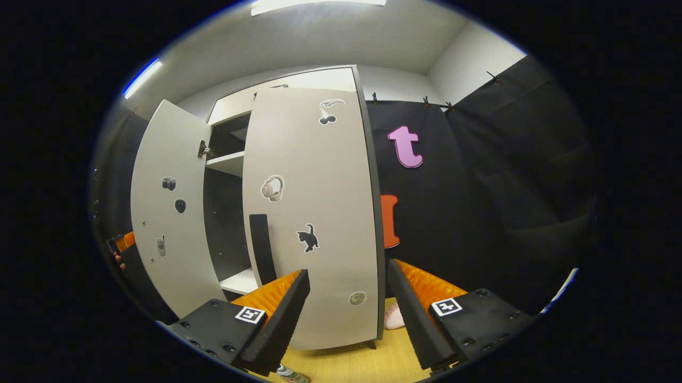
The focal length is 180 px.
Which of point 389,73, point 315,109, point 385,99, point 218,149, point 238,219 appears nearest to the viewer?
point 315,109

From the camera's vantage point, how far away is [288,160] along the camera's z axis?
0.357 meters

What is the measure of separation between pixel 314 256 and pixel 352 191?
0.182 metres

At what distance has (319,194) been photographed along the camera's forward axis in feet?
1.177

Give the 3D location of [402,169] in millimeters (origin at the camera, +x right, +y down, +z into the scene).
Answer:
(337, -166, 901)

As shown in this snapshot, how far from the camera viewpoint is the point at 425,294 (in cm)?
8.2

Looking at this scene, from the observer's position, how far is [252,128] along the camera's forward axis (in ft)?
1.144

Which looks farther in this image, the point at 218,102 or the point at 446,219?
the point at 446,219

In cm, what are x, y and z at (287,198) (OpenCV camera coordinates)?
(-11.6, 0.7, 35.1)

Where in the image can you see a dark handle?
(262, 239)

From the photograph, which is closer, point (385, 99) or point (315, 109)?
point (315, 109)

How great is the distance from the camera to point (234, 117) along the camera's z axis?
40.8 centimetres

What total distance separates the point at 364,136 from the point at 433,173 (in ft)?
2.272

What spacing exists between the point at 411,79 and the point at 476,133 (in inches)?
50.19

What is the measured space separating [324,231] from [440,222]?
0.776m

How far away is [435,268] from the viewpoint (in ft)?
2.703

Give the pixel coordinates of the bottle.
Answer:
(292, 375)

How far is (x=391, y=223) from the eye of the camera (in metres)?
0.888

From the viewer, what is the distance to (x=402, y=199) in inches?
34.95
